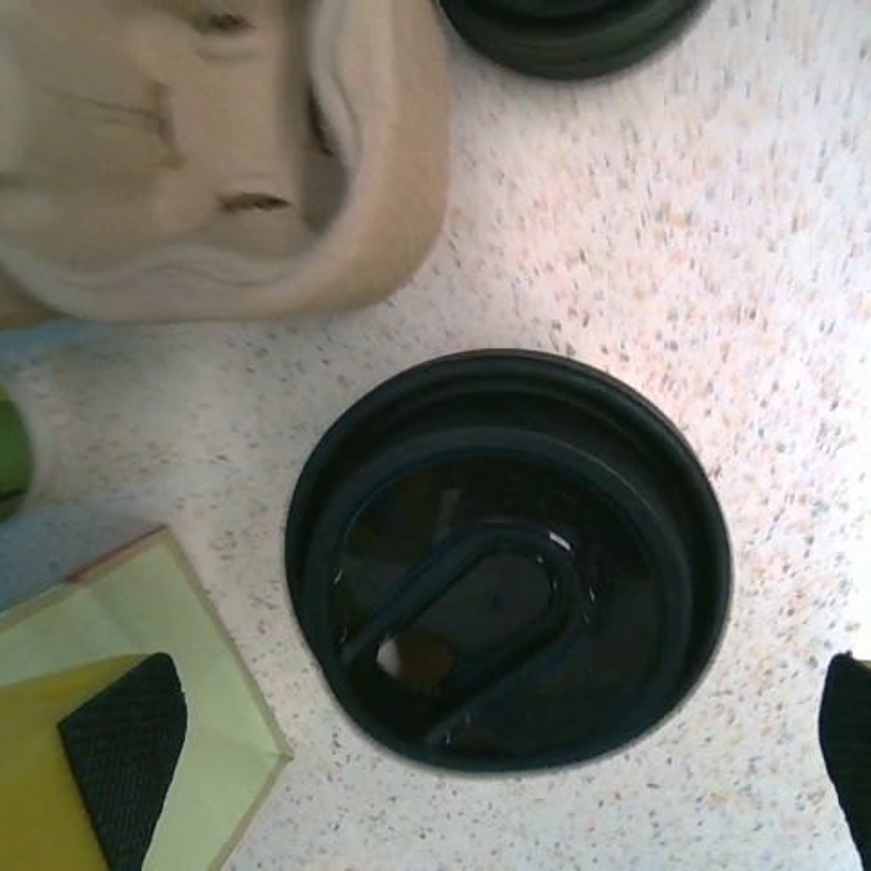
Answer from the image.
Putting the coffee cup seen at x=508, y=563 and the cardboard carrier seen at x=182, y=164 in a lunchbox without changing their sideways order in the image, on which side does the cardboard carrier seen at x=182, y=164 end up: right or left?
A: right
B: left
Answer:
B: left
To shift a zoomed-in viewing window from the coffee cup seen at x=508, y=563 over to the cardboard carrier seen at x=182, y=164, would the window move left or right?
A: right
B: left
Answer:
B: left
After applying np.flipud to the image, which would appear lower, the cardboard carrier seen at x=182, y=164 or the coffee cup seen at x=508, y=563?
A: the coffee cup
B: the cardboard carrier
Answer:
B: the cardboard carrier
